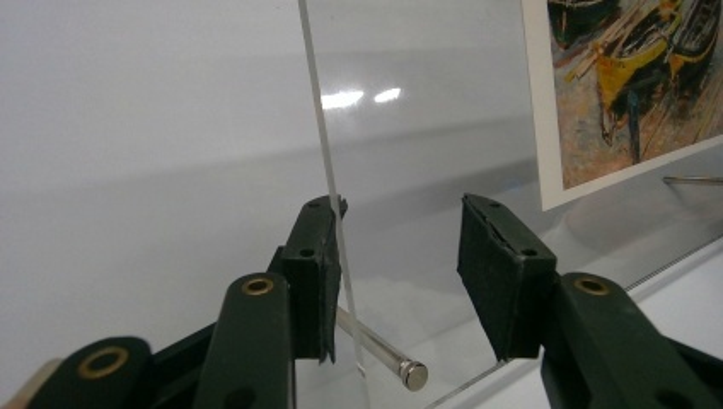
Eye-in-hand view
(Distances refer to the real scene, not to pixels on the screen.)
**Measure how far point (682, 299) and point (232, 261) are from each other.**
about 252 millimeters

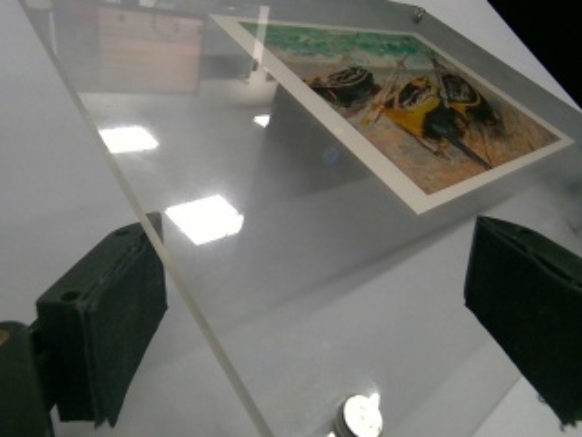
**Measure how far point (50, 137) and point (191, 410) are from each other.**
about 104 millimeters

